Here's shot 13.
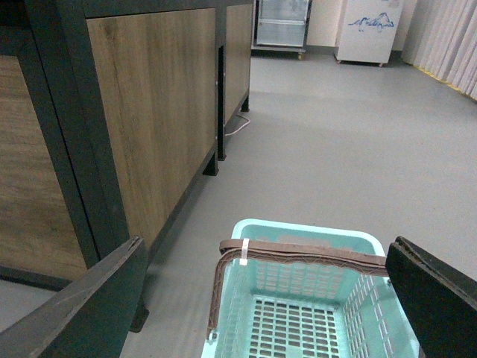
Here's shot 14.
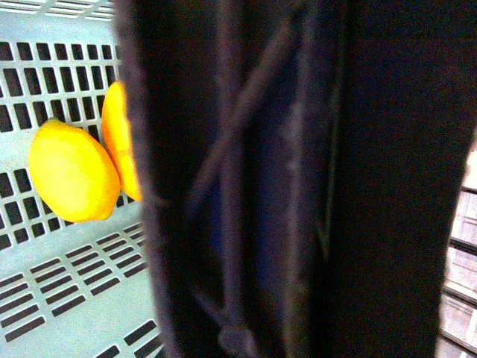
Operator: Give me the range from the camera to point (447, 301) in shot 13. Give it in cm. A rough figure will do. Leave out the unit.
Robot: 7
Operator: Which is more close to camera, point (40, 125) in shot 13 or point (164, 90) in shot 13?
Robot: point (40, 125) in shot 13
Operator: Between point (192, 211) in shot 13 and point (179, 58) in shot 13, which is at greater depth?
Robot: point (192, 211) in shot 13
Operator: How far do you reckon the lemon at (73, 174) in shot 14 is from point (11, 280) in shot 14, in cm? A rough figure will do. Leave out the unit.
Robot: 11
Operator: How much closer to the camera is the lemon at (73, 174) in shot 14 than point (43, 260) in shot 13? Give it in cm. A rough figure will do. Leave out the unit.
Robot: 31
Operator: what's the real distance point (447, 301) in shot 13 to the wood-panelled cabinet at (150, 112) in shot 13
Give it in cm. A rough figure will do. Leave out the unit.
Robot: 53
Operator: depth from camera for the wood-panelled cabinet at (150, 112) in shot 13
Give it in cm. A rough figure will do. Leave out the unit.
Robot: 53
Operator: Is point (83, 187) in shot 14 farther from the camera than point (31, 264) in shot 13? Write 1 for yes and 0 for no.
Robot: 0
